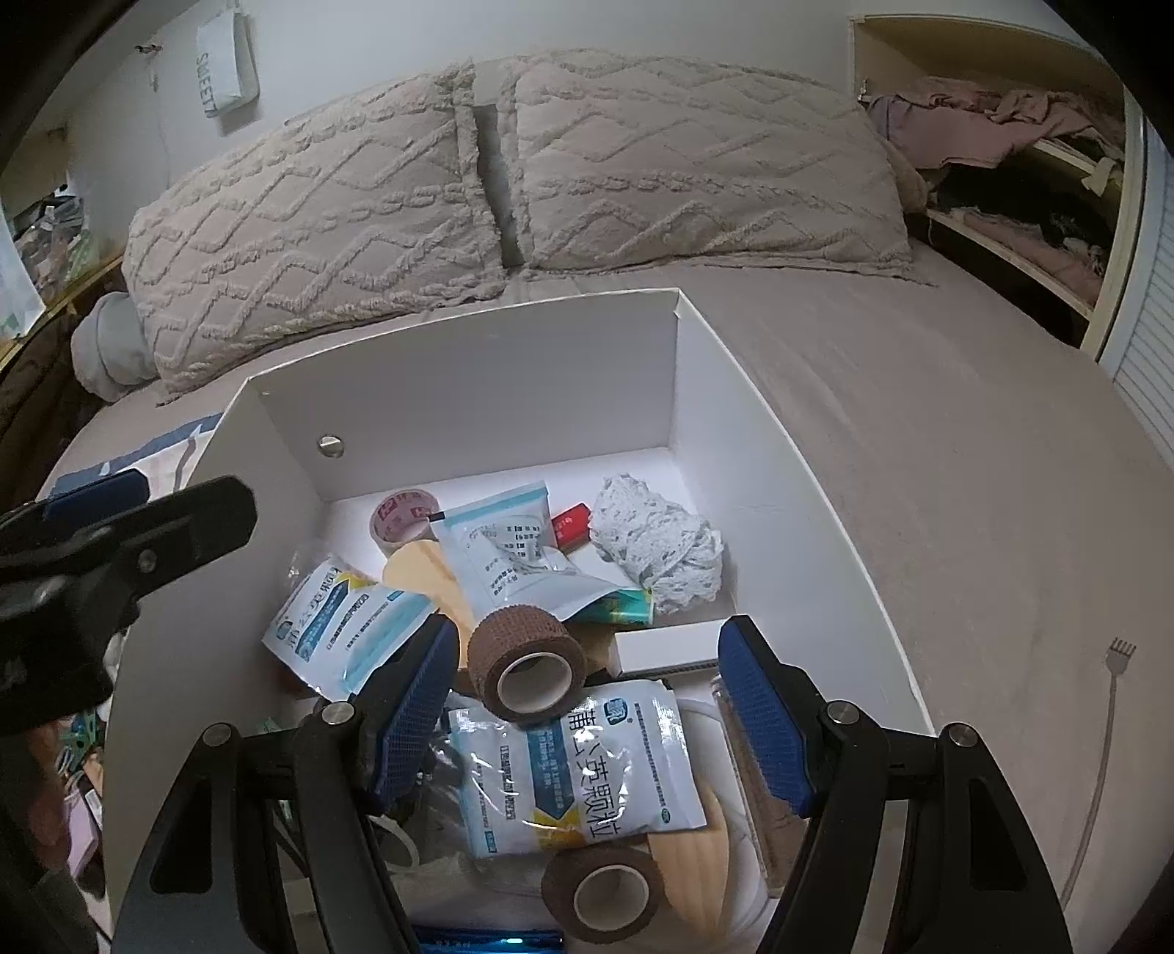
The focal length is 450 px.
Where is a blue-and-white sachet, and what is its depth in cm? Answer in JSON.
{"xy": [580, 778], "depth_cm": 14.4}
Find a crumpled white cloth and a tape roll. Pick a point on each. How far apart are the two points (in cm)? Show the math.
Crumpled white cloth: pixel (657, 544), depth ≈ 20.4 cm
Tape roll: pixel (402, 514), depth ≈ 24.4 cm
Offset in the image plane ≈ 13.9 cm
Depth offset = 24.4 − 20.4 = 4.0 cm
Total distance = √(offset in the image plane² + depth offset²) = √(13.9² + 4.0²) = 14.5 cm
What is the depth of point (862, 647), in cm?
10.3
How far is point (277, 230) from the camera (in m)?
0.44
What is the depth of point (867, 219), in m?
0.53
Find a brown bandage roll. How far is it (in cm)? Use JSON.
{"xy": [525, 665], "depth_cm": 16.0}
